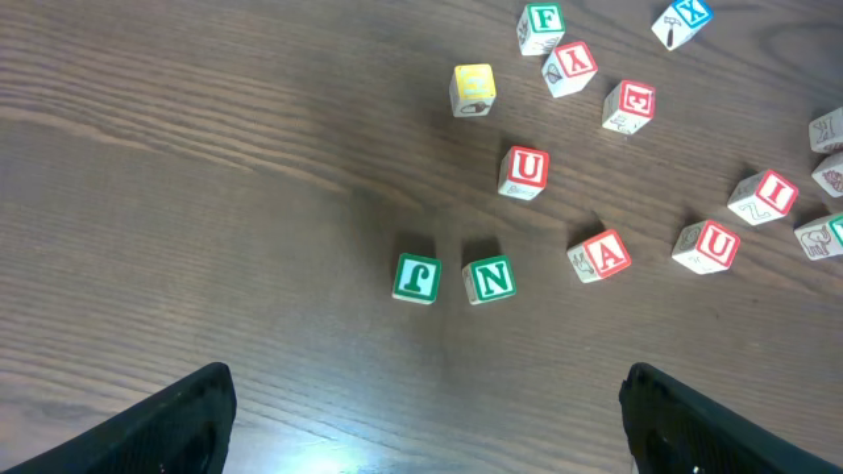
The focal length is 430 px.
Relative to the gripper, which way, left or right in the camera view, is the block at pixel 765,195's sideways misalignment? right
If the yellow-topped cube at pixel 472,91 slides right in the image, does the sideways gap between it and the block at pixel 765,195 get smaller? yes
